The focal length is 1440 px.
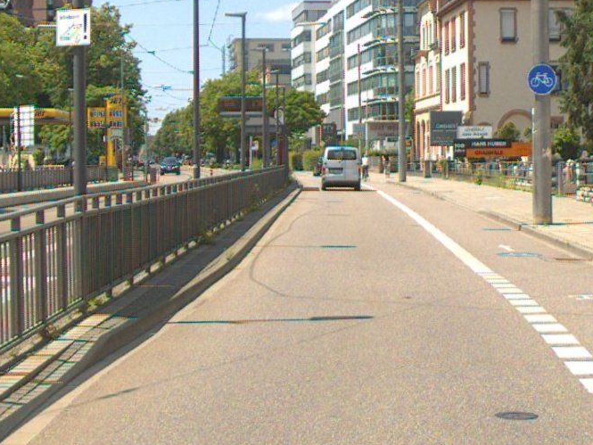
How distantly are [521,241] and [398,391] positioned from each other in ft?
56.2

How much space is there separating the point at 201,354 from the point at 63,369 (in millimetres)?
1326

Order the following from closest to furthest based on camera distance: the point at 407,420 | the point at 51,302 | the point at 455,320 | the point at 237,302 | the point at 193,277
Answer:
the point at 407,420 → the point at 51,302 → the point at 455,320 → the point at 237,302 → the point at 193,277

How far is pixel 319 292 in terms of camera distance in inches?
612

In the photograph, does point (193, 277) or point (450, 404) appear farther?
point (193, 277)

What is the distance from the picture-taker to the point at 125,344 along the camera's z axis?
11239 mm

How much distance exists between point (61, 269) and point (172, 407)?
2958 mm

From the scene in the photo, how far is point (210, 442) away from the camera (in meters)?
7.65

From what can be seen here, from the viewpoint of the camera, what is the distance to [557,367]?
390 inches

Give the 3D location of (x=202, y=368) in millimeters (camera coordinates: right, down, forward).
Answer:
(-641, 962, 10070)

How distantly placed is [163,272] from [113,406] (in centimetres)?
820

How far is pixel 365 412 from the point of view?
8.39 meters

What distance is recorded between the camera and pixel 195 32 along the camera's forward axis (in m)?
23.7

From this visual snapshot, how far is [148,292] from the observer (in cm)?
1439

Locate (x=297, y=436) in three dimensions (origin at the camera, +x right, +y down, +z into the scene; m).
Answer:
(0.01, 1.09, 7.80)

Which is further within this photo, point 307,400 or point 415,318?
point 415,318

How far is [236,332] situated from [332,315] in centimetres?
139

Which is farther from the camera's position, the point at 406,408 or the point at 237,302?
the point at 237,302

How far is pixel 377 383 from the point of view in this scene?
30.6 feet

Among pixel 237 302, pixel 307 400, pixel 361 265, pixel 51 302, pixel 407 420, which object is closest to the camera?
pixel 407 420

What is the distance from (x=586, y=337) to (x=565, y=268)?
313 inches

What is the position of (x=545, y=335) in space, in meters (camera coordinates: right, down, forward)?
(1.99, 0.86, 11.45)

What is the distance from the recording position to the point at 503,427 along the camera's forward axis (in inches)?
314
